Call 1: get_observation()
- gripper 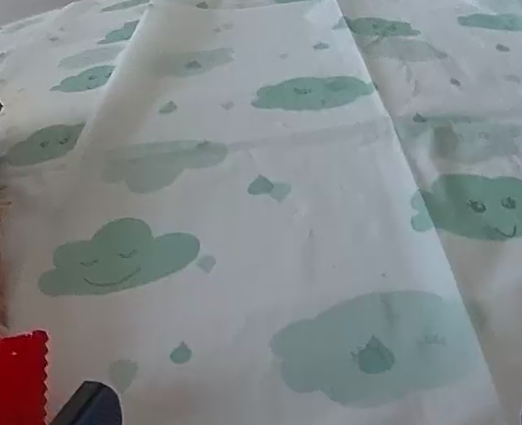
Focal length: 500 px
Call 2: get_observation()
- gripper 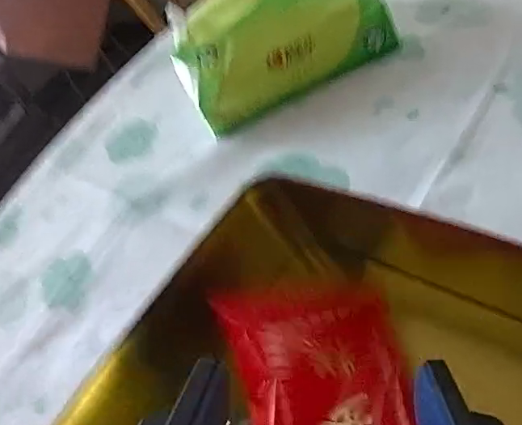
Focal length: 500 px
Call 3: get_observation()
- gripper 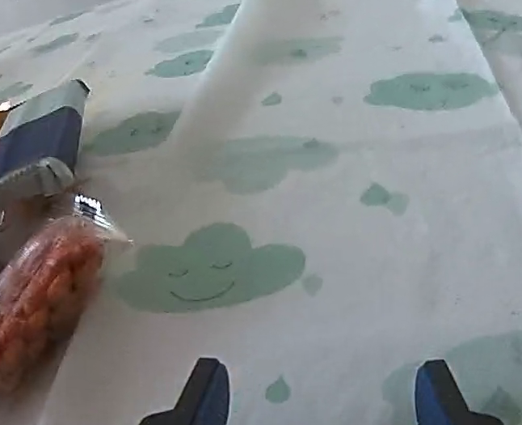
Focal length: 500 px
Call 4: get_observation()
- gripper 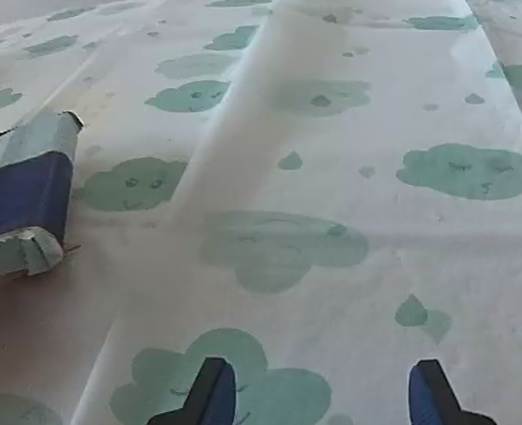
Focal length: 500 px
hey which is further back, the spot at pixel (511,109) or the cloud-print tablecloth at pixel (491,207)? spot at pixel (511,109)
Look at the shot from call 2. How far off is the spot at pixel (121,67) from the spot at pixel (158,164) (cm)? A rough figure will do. 216
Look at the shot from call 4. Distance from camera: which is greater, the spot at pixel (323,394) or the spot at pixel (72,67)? spot at pixel (72,67)
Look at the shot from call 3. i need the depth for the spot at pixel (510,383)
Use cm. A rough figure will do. 12
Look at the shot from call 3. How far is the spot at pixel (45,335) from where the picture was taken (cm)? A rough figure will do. 16
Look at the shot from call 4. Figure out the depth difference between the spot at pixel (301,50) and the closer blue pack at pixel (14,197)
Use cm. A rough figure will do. 14
